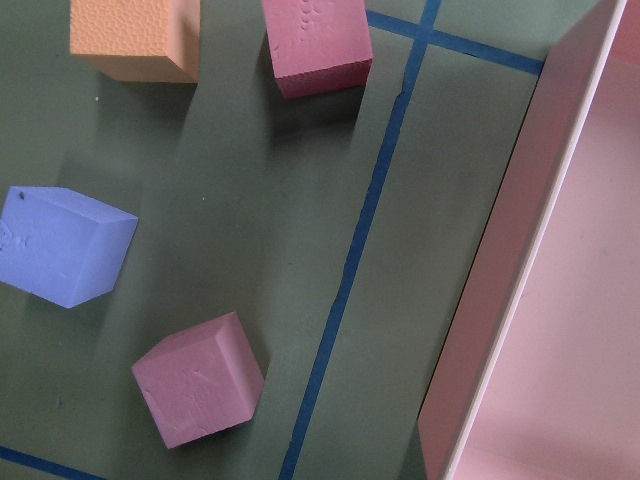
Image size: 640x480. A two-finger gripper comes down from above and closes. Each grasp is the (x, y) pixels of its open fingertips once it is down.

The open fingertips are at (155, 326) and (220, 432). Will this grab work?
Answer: Yes

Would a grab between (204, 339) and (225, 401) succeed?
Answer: No

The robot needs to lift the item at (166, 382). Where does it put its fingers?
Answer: [[151, 337], [258, 409]]

